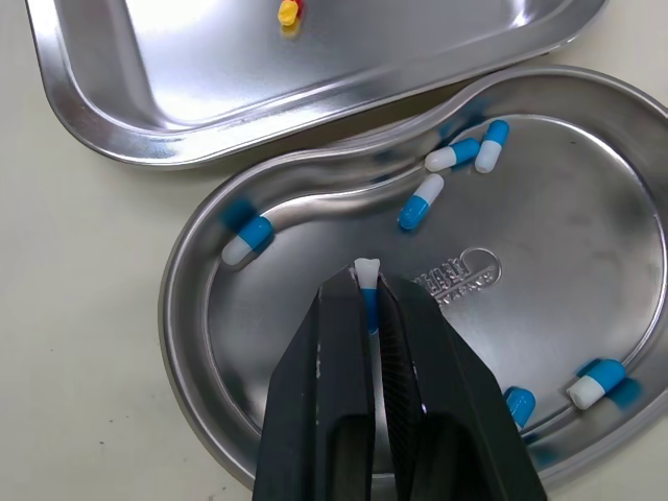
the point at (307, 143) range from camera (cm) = 13.7
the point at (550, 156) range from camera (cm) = 15.1
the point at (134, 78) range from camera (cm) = 16.3
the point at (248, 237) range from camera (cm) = 13.7
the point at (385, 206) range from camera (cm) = 14.7
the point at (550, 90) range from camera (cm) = 14.2
